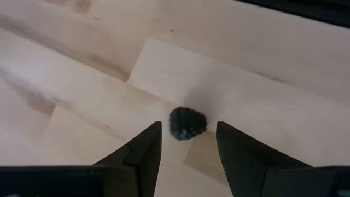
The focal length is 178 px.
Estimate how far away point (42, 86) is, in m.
0.17
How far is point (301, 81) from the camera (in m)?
0.12
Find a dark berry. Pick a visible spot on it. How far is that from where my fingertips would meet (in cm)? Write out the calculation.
Where the fingertips would meet: pixel (192, 130), depth: about 11.0 cm
Dark berry: pixel (187, 123), depth: about 11.6 cm
Forward = object depth - fingertip depth = 11.6 - 11.0 = 0.6 cm
Right of the fingertips: about -0.3 cm
Down from the fingertips: about -0.4 cm
Distance = sqrt(forward^2 + right^2 + down^2) = sqrt(0.6^2 + (-0.3)^2 + (-0.4)^2) = 0.8 cm
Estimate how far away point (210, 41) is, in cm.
13.8
